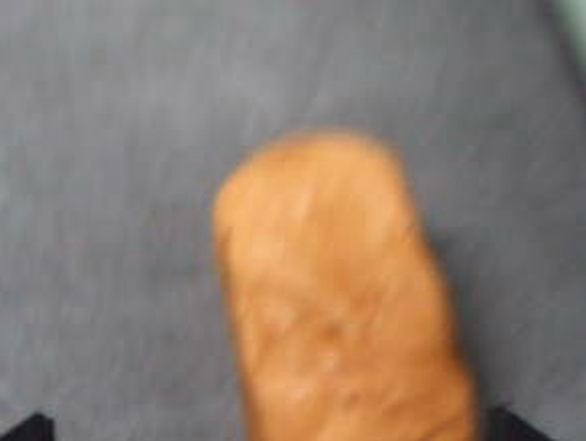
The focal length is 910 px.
How far away does the potato at (344, 332) sit from the point where this was shot? Use inches. Tell me briefly. Looks like 7.2 inches.
How far away does point (506, 237) sit from the point where this was shot? Use inches. Answer in a sentence. Its depth is about 9.8 inches.
How far do you reckon point (506, 185) is from the potato at (344, 332)? Use inches. Tell me briefly. Approximately 3.7 inches.
What's the camera depth reading for point (61, 292)? Use inches. Answer in a sentence. I'd estimate 9.2 inches.
Can you estimate how far point (506, 237) is from point (312, 266)? Use inches. Answer in a sentence. I'd say 3.2 inches.
